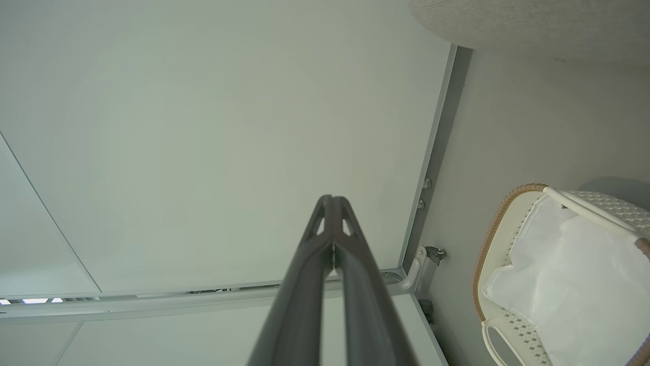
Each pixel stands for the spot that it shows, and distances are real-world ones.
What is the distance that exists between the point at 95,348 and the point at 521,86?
4.508 feet

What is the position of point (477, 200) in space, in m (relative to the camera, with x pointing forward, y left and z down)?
(0.696, -0.425, -0.004)

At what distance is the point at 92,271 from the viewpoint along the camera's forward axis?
0.860 meters

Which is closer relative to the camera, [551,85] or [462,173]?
[551,85]

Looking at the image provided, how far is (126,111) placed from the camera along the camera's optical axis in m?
0.610

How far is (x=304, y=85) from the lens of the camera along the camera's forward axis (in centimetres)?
64.9

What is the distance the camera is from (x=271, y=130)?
2.308ft

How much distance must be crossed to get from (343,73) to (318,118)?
0.132 m

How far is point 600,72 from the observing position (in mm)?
377

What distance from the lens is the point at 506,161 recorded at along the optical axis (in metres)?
0.588

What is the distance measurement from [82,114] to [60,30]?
18.3 cm

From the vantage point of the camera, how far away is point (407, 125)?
2.419 ft

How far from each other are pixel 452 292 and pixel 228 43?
3.185 feet

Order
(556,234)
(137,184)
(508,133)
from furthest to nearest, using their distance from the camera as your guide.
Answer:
(137,184) > (508,133) > (556,234)

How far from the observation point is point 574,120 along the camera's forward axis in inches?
16.81

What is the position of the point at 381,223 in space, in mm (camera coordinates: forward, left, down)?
(943, -209, 84)

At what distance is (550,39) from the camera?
8.47 inches

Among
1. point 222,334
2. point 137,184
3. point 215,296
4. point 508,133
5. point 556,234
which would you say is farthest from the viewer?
point 215,296

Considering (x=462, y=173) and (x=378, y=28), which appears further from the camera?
(x=462, y=173)

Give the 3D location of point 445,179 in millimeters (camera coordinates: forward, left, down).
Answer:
(842, -406, -74)

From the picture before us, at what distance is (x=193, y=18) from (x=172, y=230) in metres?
0.614

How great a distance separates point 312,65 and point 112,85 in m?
0.481

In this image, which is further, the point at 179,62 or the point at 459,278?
the point at 459,278
